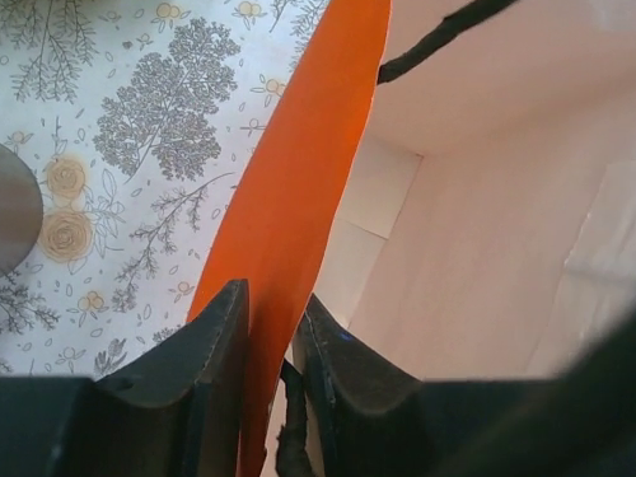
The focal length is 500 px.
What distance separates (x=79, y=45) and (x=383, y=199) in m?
0.251

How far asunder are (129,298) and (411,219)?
0.694 ft

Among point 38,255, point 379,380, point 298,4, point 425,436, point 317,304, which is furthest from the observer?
point 298,4

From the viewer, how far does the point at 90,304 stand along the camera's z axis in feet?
1.138

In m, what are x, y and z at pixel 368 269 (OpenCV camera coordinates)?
(0.038, 0.023, 0.388)

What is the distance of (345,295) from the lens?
385mm

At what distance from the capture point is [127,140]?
1.149 feet

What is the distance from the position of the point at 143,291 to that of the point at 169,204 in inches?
2.63

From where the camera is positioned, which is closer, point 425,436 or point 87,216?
point 425,436

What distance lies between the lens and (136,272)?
0.353m

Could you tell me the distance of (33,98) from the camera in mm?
336

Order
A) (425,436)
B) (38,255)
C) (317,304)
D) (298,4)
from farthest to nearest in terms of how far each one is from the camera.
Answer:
(298,4) → (38,255) → (317,304) → (425,436)

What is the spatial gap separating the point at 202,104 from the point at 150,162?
57 mm

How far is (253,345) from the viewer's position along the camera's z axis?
0.427ft

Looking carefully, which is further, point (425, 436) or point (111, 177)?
point (111, 177)

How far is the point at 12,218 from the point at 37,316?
0.275ft

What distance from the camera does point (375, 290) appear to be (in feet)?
1.214

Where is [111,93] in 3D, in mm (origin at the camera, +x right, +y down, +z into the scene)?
(-149, -105, 347)

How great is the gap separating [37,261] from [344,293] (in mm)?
226

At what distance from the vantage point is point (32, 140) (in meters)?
0.336

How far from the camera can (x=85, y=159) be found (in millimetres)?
344

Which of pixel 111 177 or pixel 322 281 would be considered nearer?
pixel 111 177

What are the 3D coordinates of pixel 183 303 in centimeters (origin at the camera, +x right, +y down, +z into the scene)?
(-9.9, 4.8, 36.1)
